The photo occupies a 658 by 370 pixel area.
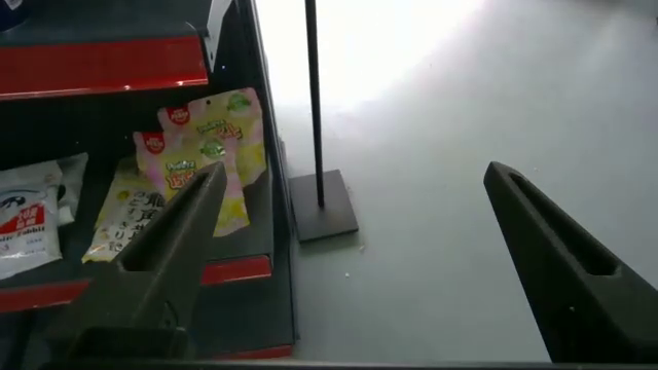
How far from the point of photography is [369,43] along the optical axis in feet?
6.64

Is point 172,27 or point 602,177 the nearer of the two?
point 172,27

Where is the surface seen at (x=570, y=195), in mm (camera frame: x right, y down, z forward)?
(969, 35, 1381)

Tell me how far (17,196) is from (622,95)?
2437mm

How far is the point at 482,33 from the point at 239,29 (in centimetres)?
200.1

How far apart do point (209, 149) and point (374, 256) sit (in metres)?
0.81

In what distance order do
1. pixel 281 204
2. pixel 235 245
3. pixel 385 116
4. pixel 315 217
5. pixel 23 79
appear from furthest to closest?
pixel 385 116, pixel 315 217, pixel 281 204, pixel 235 245, pixel 23 79

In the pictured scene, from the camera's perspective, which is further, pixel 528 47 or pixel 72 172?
pixel 528 47

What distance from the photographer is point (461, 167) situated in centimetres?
146.6

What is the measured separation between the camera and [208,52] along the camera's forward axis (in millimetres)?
308

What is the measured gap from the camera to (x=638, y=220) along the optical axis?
130.6 centimetres

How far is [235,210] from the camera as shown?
61.5cm

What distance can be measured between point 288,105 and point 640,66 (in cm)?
196.0

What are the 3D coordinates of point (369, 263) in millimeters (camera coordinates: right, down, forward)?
(138, 267, 1185)

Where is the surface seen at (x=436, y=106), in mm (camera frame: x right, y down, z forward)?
(532, -403, 1706)

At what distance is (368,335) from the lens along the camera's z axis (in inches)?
40.91

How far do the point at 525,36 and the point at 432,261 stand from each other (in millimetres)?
1711

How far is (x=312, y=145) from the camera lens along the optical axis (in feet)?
5.05

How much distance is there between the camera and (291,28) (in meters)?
2.04

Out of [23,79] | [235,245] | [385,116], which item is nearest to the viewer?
[23,79]

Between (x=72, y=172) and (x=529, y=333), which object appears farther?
(x=529, y=333)

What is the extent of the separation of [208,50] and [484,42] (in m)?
2.16

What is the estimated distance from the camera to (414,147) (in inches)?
60.30
